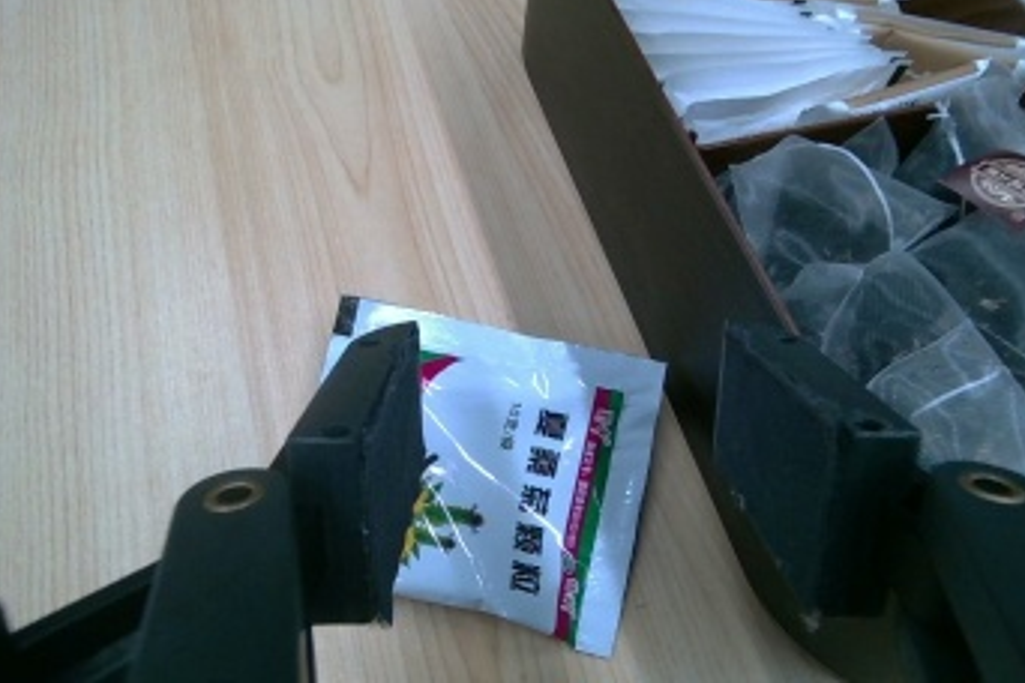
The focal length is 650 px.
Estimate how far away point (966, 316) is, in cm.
13.5
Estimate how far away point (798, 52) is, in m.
0.164
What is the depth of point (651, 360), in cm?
16.4
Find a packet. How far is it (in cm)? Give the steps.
Pixel: (537, 405)
Edge pixels: (447, 604), (505, 335)
Apparent size = √((505 − 447)² + (604 − 335)²) = 275 px
Real size ≈ 6.4 cm
Distance = focal length × real size / apparent size = 650 × 6.4 / 275 = 15.1 cm
